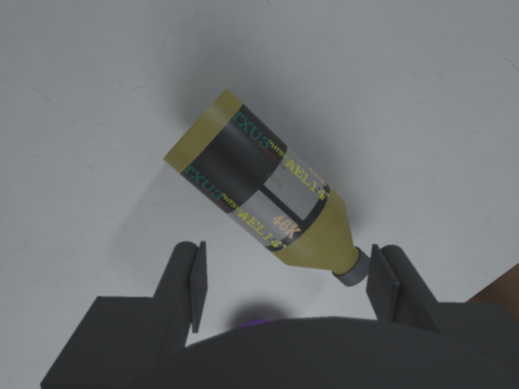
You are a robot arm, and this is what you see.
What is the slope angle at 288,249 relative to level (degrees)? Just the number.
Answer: 24
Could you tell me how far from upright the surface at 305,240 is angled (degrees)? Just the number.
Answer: 88
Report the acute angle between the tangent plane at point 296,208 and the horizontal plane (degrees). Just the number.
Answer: 22
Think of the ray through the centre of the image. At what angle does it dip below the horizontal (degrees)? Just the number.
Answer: 68
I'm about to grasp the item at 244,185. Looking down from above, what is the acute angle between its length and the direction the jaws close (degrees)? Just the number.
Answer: 43
